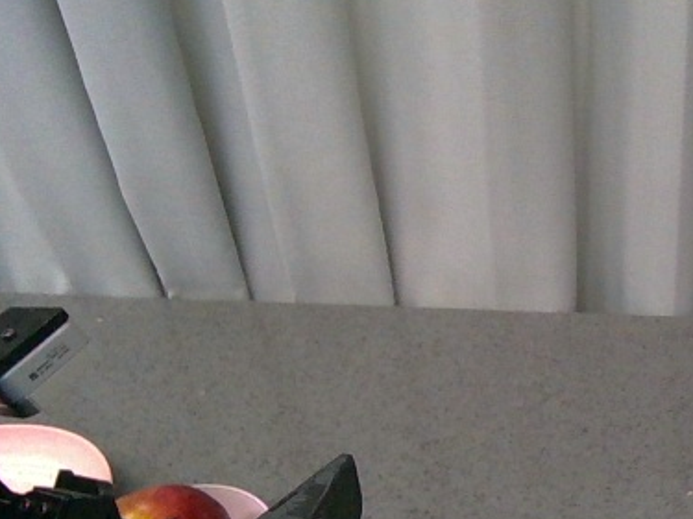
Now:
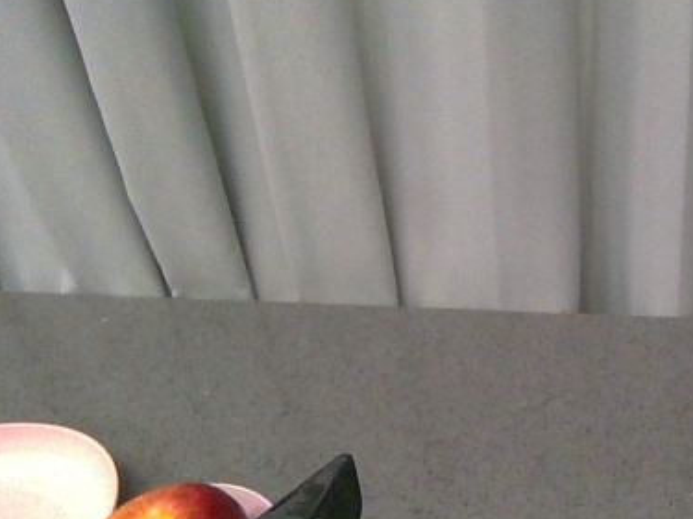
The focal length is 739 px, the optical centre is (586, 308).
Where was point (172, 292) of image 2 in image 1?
[168, 293]
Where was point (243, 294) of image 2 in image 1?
[238, 295]
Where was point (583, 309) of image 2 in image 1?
[579, 308]
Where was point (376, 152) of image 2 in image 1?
[371, 152]
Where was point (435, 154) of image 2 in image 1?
[430, 153]
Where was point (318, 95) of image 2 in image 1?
[313, 94]
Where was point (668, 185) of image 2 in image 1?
[663, 184]
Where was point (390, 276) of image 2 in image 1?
[386, 276]
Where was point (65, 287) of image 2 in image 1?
[60, 288]
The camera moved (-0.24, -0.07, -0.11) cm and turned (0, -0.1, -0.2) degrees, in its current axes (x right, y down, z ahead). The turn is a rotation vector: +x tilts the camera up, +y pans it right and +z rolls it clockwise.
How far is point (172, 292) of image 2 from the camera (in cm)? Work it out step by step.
Same point in image 1: (168, 293)
Lens distortion: small
Corrected for the turn = (168, 293) rotated by (0, 0.1, 0.2) degrees = (170, 292)
Parallax in x = 170 − 172 = -2 px, too small to triangulate
Depth by eye ≈ 71.9 cm
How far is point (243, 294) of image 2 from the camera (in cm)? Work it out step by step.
Same point in image 1: (238, 295)
Lens distortion: small
Corrected for the turn = (238, 295) rotated by (0, 0.1, 0.2) degrees = (240, 294)
Parallax in x = 240 − 243 = -3 px, too small to triangulate
Depth by eye ≈ 72.3 cm
